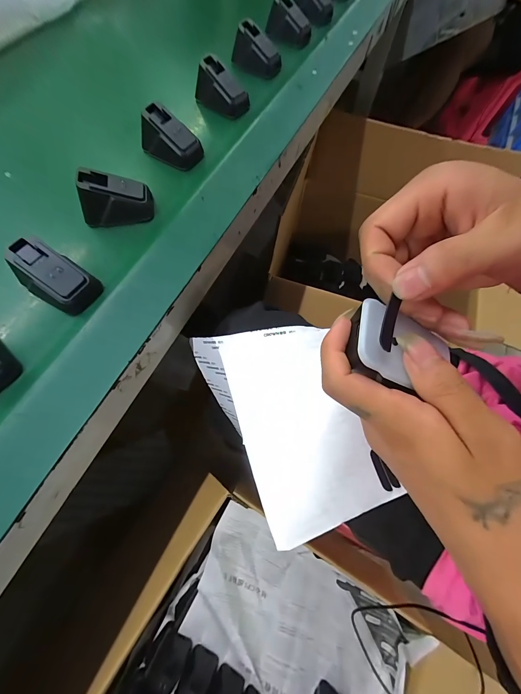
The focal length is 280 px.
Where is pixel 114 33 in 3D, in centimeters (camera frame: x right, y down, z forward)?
(-30.8, -66.4, 60.0)

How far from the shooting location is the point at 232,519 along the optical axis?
19.51 inches

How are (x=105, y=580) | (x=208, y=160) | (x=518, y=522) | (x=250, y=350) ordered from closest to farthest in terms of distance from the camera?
1. (x=518, y=522)
2. (x=250, y=350)
3. (x=208, y=160)
4. (x=105, y=580)

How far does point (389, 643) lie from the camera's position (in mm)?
445

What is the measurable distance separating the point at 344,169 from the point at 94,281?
704mm

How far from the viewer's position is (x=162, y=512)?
0.70 m

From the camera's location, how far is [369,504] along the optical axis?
0.798ft

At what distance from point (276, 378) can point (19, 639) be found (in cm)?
64.5

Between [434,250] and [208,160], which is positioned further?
[208,160]

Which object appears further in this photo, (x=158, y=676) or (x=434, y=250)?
(x=158, y=676)

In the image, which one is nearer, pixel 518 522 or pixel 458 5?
pixel 518 522

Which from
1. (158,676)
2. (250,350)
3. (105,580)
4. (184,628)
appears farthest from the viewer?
(105,580)

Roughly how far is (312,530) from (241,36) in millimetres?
615

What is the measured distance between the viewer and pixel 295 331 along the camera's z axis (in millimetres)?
279

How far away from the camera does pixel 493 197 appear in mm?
141

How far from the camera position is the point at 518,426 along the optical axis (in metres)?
0.29

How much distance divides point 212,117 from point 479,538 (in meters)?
0.51

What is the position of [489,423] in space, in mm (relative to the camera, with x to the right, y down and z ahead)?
(107, 36, 132)

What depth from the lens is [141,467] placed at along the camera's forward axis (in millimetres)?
882

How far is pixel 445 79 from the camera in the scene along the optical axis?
3.007 ft

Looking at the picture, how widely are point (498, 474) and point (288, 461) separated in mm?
144

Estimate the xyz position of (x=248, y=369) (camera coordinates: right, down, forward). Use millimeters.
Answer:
(-11, 21, 256)

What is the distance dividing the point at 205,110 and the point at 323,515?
51.0cm
